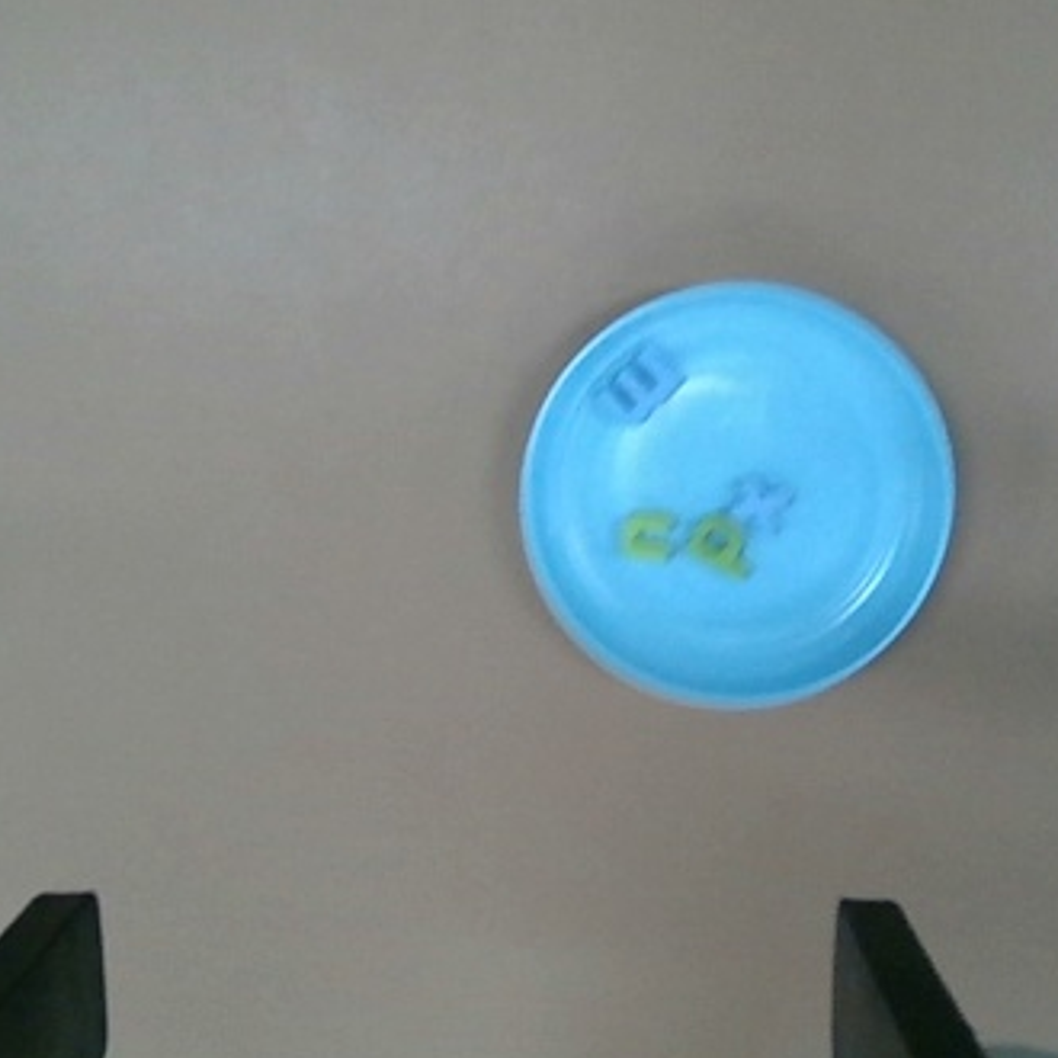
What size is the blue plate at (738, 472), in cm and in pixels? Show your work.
True size ≈ 20.0 cm
Edge pixels: (524, 495), (953, 495)
Size in the image = 953 − 524 = 429 px
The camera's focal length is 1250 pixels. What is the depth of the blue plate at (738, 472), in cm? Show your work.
Depth = focal length × true size ÷ size in the image = 1250 × 20.0 ÷ 429 = 58.3 cm
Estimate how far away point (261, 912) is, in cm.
66.9
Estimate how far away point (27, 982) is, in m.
0.128
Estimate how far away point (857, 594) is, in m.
0.600
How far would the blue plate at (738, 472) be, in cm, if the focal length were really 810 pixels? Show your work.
Depth = focal length × true size ÷ size in the image = 810 × 20.0 ÷ 429 = 37.8 cm
